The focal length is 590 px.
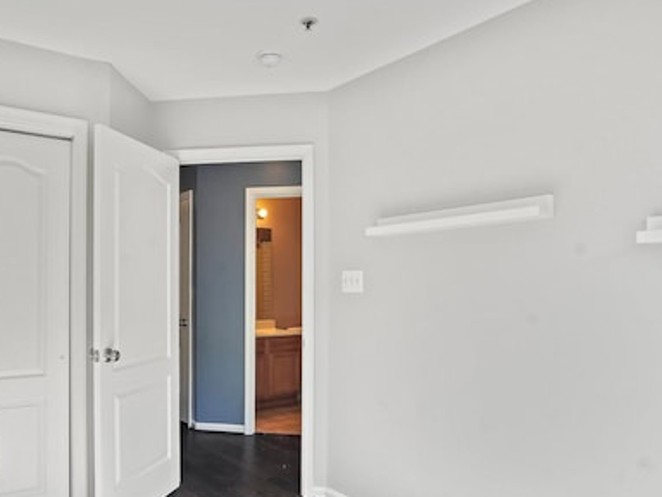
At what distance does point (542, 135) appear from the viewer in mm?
2556

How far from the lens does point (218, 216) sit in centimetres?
520

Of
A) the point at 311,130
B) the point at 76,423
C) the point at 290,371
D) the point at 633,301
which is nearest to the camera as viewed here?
the point at 633,301

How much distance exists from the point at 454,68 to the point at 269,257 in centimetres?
384

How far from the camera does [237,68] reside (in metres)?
3.20

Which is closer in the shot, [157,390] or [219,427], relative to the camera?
[157,390]

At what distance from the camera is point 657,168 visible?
221 cm

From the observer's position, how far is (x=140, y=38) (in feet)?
9.22

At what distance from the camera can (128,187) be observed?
3071mm

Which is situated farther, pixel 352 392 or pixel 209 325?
pixel 209 325

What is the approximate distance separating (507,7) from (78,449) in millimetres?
2885

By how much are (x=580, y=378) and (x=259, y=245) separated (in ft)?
14.5

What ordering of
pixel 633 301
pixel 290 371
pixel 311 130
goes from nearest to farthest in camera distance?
1. pixel 633 301
2. pixel 311 130
3. pixel 290 371

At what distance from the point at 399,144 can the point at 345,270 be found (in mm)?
759

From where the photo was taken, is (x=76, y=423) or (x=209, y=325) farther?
(x=209, y=325)

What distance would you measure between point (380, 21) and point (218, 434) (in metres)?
3.61

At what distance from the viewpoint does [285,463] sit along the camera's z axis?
414 centimetres

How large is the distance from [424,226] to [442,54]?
2.74ft

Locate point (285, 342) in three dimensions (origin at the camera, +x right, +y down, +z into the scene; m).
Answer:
(-0.47, 0.96, 5.92)

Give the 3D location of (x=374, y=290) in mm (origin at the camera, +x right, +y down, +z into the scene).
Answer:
(229, 236, 3247)

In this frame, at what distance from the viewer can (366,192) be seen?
3.34m

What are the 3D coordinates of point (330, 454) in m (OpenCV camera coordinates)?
(-0.01, 1.23, 3.45)

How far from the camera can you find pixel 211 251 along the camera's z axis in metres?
5.19
